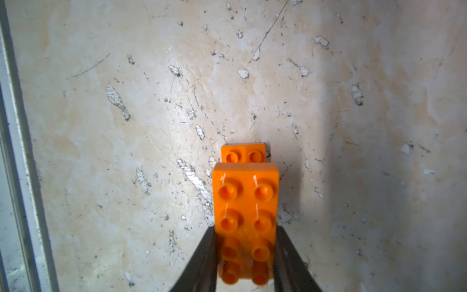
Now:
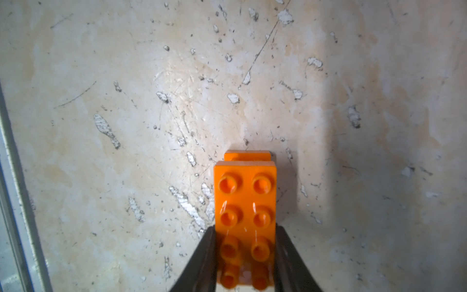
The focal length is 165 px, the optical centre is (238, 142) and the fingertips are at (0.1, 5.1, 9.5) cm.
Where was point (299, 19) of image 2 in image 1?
[307, 0]
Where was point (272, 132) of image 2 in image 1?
[279, 107]
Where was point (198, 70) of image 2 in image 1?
[209, 45]
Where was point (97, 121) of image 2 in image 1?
[109, 92]
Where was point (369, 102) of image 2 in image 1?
[372, 81]
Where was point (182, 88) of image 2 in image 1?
[194, 63]
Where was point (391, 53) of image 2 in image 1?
[393, 35]
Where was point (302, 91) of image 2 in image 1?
[309, 69]
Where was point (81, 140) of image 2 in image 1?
[92, 111]
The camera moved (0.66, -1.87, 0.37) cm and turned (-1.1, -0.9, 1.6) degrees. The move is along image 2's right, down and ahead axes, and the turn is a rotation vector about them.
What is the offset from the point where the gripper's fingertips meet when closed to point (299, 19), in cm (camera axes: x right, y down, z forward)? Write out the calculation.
Same point in image 1: (307, 0)
Lens distortion: small, but non-square pixels can throw off triangulation
Depth ≈ 9.6 cm
Right of the camera ≈ 3.5 cm
Down from the camera ≈ -6.7 cm
Offset = (right, down, depth) − fingertips = (3.5, -6.7, 9.6) − (0.1, 5.1, 9.5) = (3.4, -11.8, 0.1) cm
Would closing now pinch that exact spot? no
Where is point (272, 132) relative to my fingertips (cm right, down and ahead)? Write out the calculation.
Same point in image 1: (279, 107)
Lens distortion: small
Corrected for the turn = (279, 107) rotated by (1.1, 0.9, -1.6) degrees = (281, 102)
Parallax in y = 102 − 132 = -30 px
Pixels from centre = 102 − 142 = -40 px
Depth = (focal length × move down − pixels from centre × move ahead) ÷ parallax = (165 × (-1.87) − (-40) × 0.37) ÷ (-30) = (-308.55 − (-14.8)) ÷ (-30) = -293.75 ÷ (-30) = 9.8 cm
Right of the camera = (x − centre x) × depth ÷ focal length = (272 − 238) × 9.8 ÷ 165 = 2.0 cm
Down from the camera = (y − centre y) × depth ÷ focal length = (132 − 142) × 9.8 ÷ 165 = -0.6 cm
Offset = (right, down, depth) − fingertips = (2.0, -0.6, 9.8) − (0.1, 5.1, 9.5) = (1.9, -5.7, 0.3) cm
Would closing now pinch that exact spot? no
